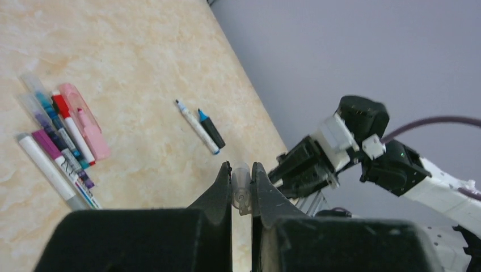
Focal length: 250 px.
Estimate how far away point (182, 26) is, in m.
0.64
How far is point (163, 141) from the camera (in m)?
0.44
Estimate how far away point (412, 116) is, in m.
0.67
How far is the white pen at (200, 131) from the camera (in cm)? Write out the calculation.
Physical span ≈ 13.9 cm
Endpoints: (176, 99), (217, 153)
Apparent span = √((217 - 176)² + (153 - 99)²) = 68 px
Distance from the camera = focal length · physical span / apparent span = 250 · 13.9 / 68 = 51.1 cm
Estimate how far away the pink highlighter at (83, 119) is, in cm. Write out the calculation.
Physical span ≈ 12.0 cm
Endpoints: (63, 83), (105, 157)
Apparent span = √((105 - 63)² + (157 - 83)²) = 85 px
Distance from the camera = focal length · physical span / apparent span = 250 · 12.0 / 85 = 35.3 cm
